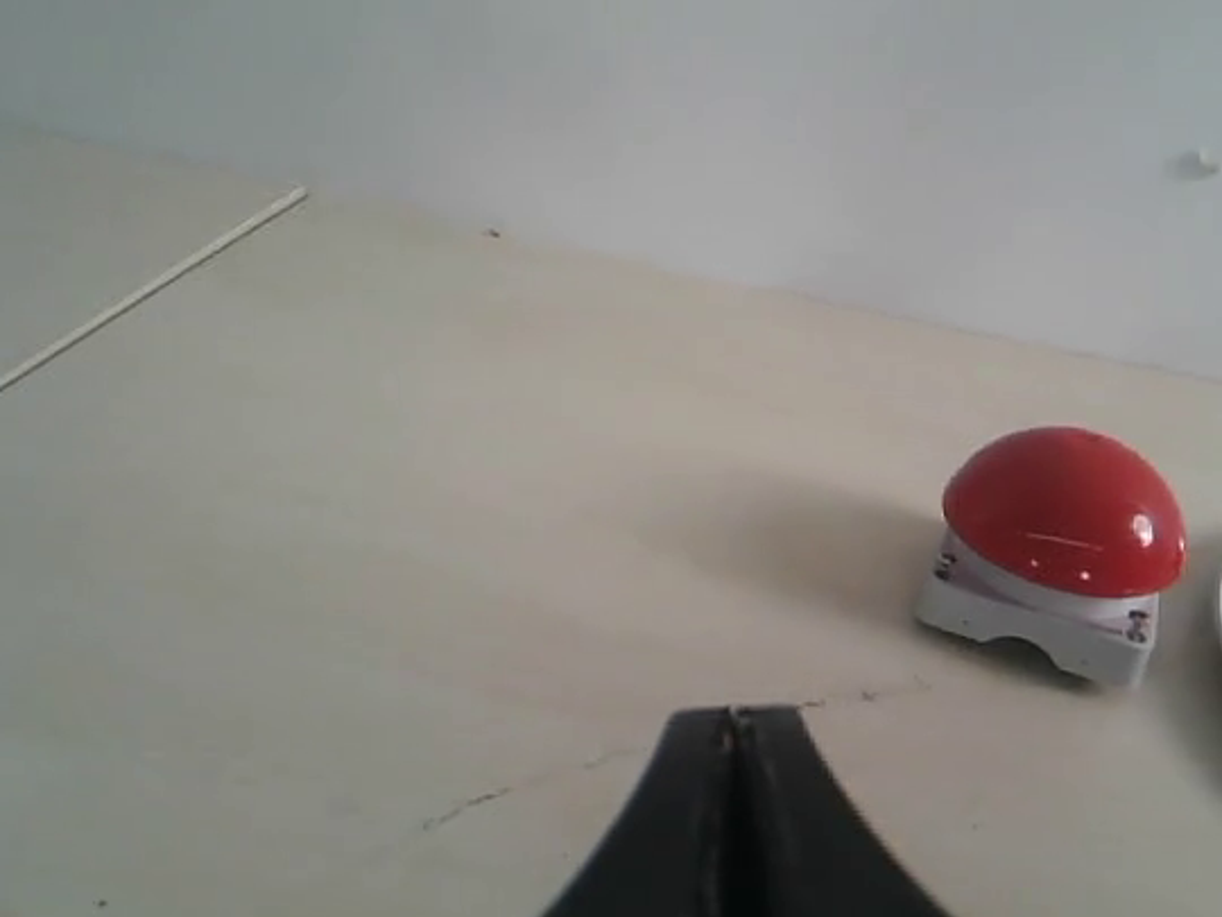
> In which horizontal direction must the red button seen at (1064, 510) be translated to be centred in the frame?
left
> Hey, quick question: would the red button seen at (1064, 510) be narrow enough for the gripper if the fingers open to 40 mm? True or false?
False
